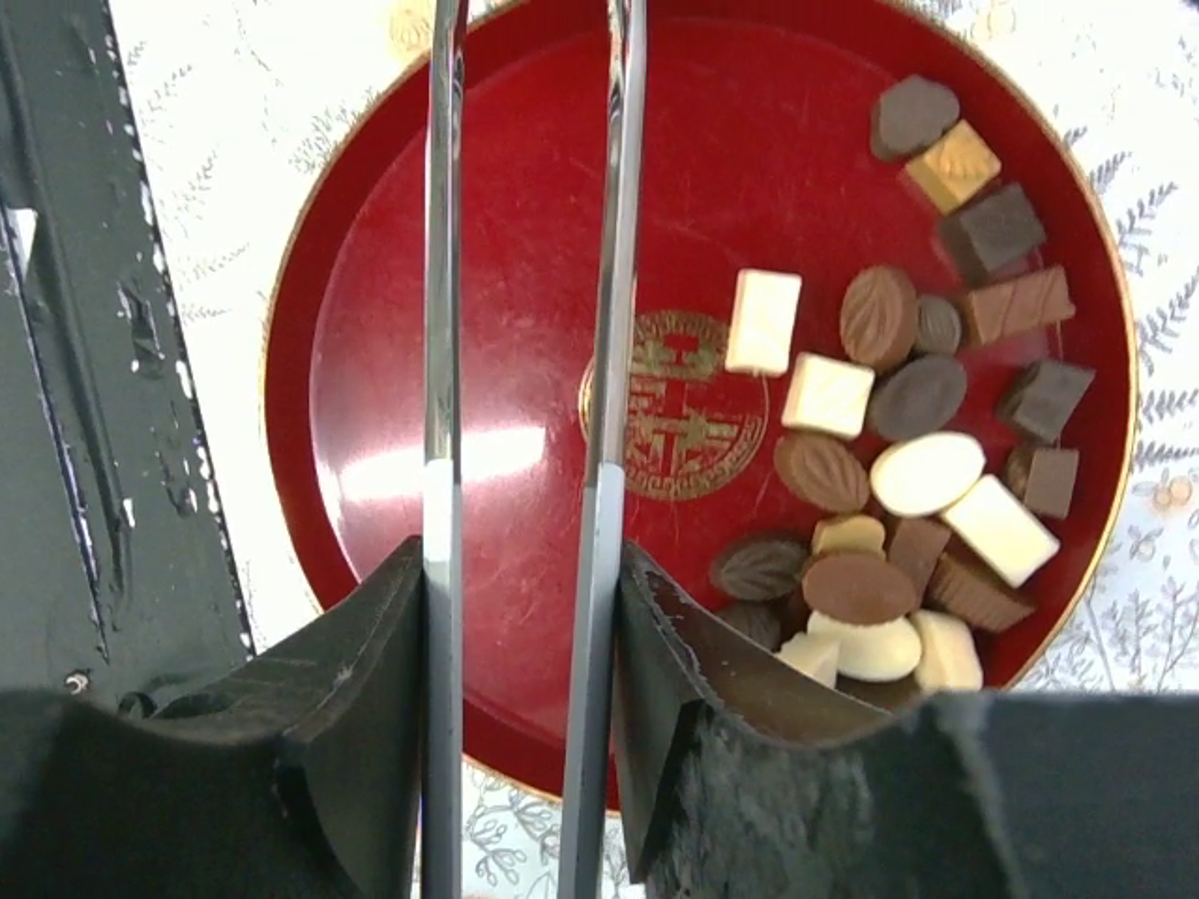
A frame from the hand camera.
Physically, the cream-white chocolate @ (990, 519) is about 4 cm in length.
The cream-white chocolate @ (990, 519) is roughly 2 cm across.
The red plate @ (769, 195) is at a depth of 29 cm.
